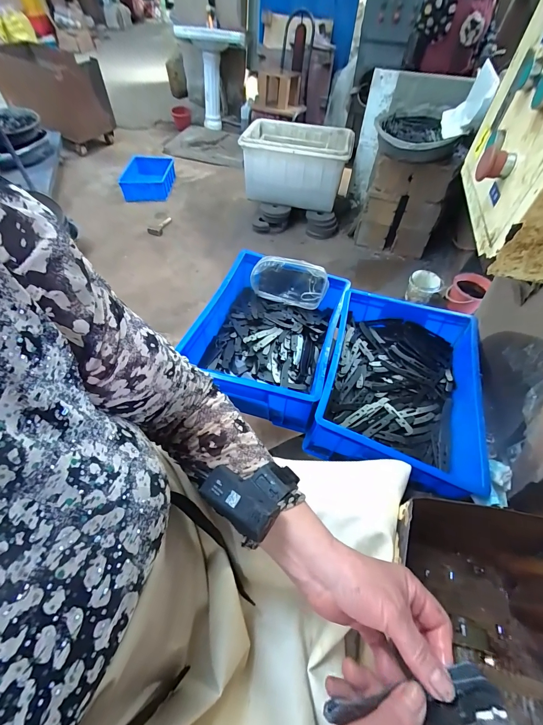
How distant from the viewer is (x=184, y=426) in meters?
0.319

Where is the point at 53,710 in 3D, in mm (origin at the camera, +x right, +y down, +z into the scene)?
(-114, 181, 163)

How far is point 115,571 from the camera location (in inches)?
7.81

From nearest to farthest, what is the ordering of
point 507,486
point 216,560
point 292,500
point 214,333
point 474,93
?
point 292,500 < point 216,560 < point 507,486 < point 214,333 < point 474,93

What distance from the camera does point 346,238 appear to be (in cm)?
222.6

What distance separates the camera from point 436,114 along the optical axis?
6.300 feet

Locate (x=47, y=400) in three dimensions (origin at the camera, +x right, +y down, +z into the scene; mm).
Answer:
(-129, 22, 181)

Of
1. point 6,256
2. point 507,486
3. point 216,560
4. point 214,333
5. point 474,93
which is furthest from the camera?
point 474,93

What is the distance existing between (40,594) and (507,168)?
0.607m

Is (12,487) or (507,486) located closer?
(12,487)

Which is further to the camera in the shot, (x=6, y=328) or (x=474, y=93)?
(x=474, y=93)

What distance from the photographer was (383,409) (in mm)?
672

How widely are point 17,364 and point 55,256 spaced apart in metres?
0.065

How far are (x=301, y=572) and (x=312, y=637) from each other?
21.9 centimetres

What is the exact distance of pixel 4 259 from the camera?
0.521 ft

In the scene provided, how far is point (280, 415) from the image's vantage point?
63.7 centimetres

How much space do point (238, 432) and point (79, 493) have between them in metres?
0.157

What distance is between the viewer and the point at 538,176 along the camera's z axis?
32.9cm

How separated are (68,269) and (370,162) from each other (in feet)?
7.488

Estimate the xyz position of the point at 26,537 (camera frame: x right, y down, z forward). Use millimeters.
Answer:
(-134, 96, 171)

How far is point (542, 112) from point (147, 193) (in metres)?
2.551

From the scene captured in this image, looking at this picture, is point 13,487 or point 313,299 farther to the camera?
point 313,299

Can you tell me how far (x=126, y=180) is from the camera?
230.6cm
